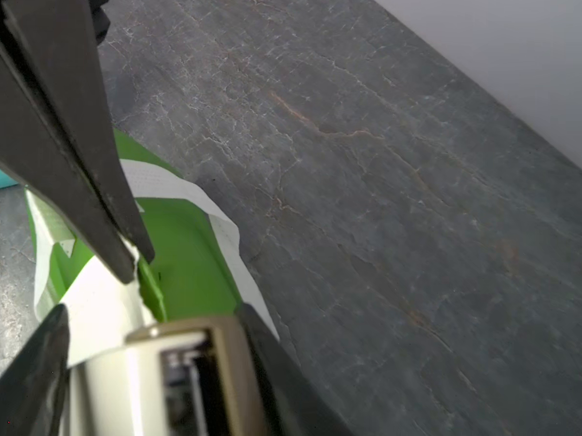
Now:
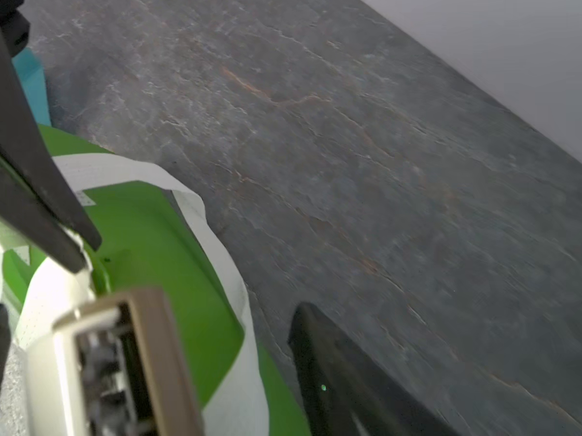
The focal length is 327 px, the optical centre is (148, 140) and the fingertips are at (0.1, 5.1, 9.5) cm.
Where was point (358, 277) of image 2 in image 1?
[402, 328]
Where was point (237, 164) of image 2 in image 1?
[278, 190]
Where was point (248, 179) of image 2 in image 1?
[288, 207]
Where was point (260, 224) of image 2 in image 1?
[298, 255]
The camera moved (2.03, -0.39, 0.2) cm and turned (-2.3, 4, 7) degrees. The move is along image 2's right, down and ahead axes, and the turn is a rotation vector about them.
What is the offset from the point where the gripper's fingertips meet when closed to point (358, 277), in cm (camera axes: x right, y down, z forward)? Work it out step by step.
Same point in image 1: (402, 328)
Lens distortion: small
With the camera's turn undone = (402, 328) rotated by (2.3, -4, -7) degrees = (381, 274)
Parallax in x = 381 - 358 = 23 px
Pixels from centre = 381 - 148 = 233 px
Depth = (focal length * move right - pixels from centre * move ahead) / parallax = (327 * 2.03 - 233 * 0.2) / 23 = (663.81 - 46.6) / 23 = 617.21 / 23 = 26.8 cm
Right of the camera: about 17.2 cm
Down from the camera: about 10.5 cm
Offset = (right, down, depth) - fingertips = (17.2, 10.5, 26.8) - (0.1, 5.1, 9.5) = (17.1, 5.4, 17.3) cm
Between the fingers? no
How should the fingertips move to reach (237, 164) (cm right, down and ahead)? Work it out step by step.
Same point in image 1: (278, 190)
Lens distortion: small
With the camera's turn undone = (278, 190) rotated by (2.3, -4, -7) degrees = (256, 161)
Parallax in x = 256 - 237 = 19 px
Pixels from centre = 256 - 148 = 108 px
Depth = (focal length * move right - pixels from centre * move ahead) / parallax = (327 * 2.03 - 108 * 0.2) / 19 = (663.81 - 21.6) / 19 = 642.21 / 19 = 33.8 cm
Right of the camera: about 9.2 cm
Down from the camera: about 2.3 cm
Offset = (right, down, depth) - fingertips = (9.2, 2.3, 33.8) - (0.1, 5.1, 9.5) = (9.1, -2.8, 24.3) cm
Between the fingers? no
